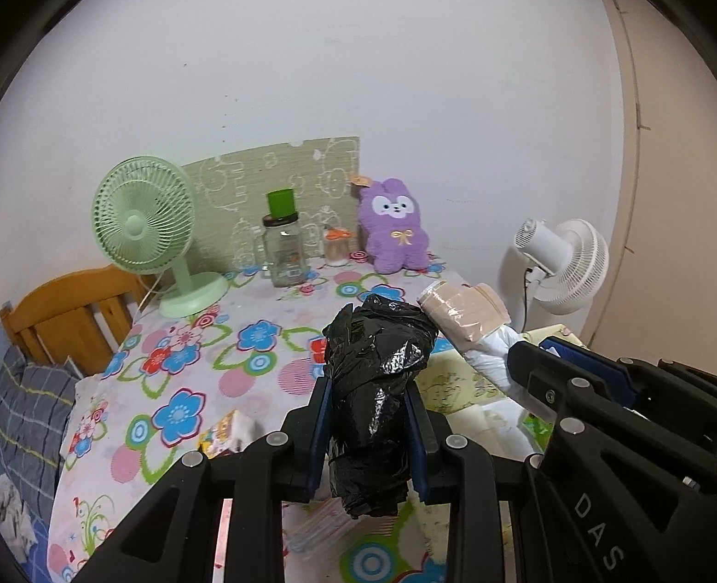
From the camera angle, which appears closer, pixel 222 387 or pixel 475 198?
pixel 222 387

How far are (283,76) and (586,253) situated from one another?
83.4 cm

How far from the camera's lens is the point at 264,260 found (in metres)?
0.674

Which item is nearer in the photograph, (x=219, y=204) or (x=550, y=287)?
(x=219, y=204)

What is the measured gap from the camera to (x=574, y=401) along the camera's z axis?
61 millimetres

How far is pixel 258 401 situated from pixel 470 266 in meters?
0.703

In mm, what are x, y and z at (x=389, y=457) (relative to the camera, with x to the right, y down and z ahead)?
(11, 58, 87)

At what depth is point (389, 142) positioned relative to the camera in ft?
1.964

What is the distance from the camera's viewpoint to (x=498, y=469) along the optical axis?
0.062 metres

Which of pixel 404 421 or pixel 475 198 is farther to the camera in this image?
pixel 475 198

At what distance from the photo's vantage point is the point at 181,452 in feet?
0.777

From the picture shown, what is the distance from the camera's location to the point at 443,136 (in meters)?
0.607

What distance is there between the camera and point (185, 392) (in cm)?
32.0

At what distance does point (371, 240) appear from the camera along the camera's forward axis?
23.22 inches

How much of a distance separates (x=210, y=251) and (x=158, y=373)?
1.191ft

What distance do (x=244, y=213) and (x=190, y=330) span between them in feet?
0.987

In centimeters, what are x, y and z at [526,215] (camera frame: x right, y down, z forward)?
(52.1, -24.7, 75.5)
